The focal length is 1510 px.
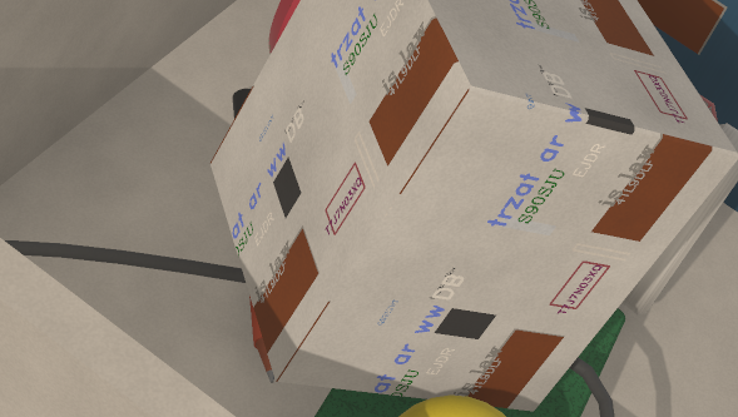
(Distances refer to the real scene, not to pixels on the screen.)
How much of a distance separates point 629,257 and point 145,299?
160 millimetres

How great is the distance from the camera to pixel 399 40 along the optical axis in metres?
0.346

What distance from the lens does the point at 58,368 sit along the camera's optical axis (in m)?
0.314

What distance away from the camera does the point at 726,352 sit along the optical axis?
51.0 centimetres

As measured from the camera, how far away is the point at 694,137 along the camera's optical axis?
35.3 cm

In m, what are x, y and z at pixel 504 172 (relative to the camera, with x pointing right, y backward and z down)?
(0.031, -0.339, -0.008)

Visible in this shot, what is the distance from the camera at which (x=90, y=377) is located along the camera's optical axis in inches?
12.14

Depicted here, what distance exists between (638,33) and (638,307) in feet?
0.399

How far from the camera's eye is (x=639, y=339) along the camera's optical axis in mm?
503

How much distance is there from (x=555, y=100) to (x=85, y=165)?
8.00 inches

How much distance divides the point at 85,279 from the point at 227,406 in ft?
0.194

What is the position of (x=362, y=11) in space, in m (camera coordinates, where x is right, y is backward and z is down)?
(-0.002, -0.362, -0.047)

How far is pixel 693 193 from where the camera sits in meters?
0.363

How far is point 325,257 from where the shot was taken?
35.9 centimetres

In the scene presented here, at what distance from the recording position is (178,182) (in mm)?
492

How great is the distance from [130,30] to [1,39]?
77 millimetres

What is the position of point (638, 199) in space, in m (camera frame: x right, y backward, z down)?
(0.064, -0.359, -0.002)
